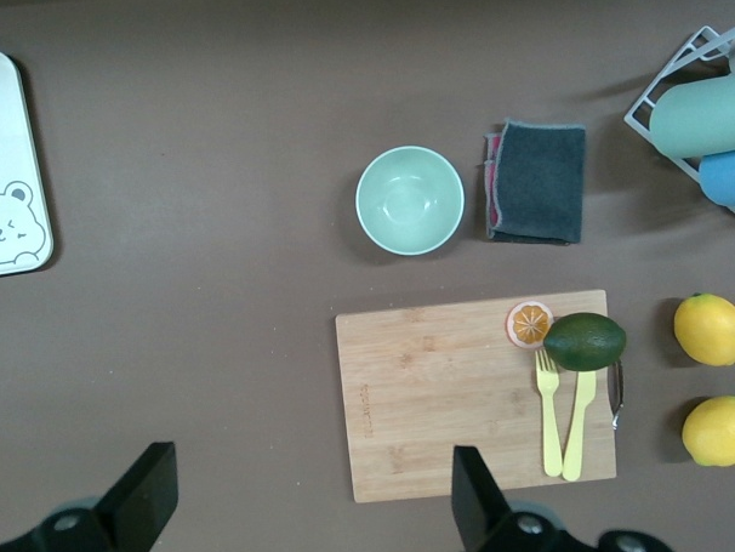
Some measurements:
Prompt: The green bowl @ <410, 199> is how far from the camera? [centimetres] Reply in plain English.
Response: I'd say 55.9 cm.

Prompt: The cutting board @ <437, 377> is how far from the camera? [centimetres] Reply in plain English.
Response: I'd say 57.2 cm.

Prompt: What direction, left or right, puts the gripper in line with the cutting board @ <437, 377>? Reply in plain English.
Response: I'd say right.

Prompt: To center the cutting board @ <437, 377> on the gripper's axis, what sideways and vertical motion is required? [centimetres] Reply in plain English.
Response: Shift 12.1 cm to the right and 9.9 cm down.

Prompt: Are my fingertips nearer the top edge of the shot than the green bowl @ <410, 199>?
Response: No.

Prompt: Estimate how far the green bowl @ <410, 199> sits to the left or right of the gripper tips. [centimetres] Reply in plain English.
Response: It comes to 8.7 cm to the right.

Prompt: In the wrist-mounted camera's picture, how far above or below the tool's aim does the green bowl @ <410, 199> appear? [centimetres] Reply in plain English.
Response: Shift 11.6 cm up to line up.

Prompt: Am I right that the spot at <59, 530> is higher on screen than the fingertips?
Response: No.

